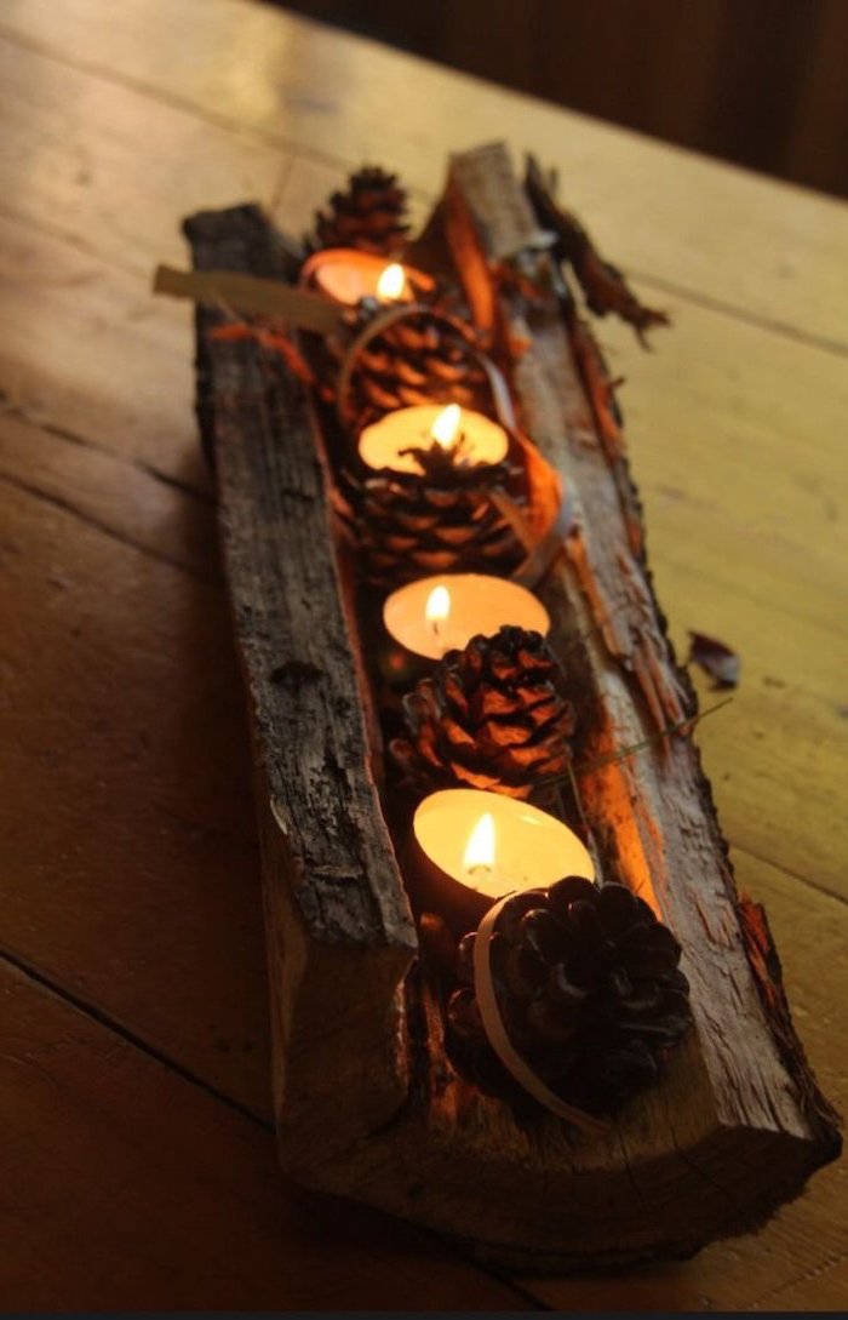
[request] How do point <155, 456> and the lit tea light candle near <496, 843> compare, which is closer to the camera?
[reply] The lit tea light candle near <496, 843>.
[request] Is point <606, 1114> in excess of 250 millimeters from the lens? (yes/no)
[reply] Yes.
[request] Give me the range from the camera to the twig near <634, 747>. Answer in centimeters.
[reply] Approximately 52.9 centimeters.
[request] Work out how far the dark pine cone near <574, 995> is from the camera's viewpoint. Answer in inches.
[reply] Approximately 18.2 inches.
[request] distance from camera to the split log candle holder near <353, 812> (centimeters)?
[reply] Approximately 47.9 centimeters.
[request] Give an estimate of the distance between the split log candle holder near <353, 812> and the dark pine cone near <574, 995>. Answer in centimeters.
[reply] Approximately 5.5 centimeters.
